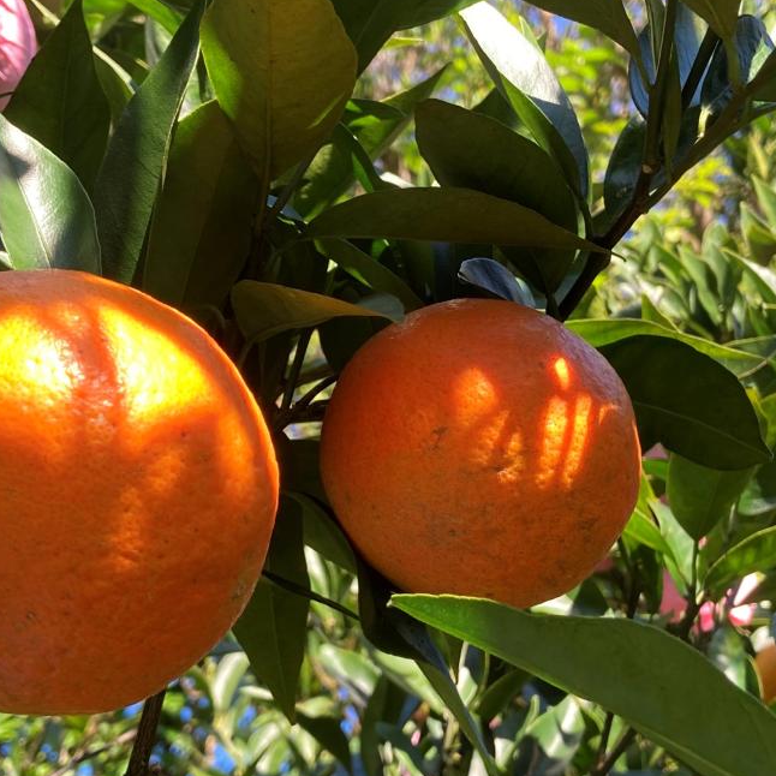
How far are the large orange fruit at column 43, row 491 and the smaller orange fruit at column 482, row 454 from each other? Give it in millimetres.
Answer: Approximately 88 mm.
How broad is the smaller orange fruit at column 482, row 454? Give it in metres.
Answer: Approximately 0.063 m.
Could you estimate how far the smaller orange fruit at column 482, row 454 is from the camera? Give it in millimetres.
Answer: Approximately 414 mm.
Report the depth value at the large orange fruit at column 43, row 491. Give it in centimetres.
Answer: Approximately 37.3 cm.
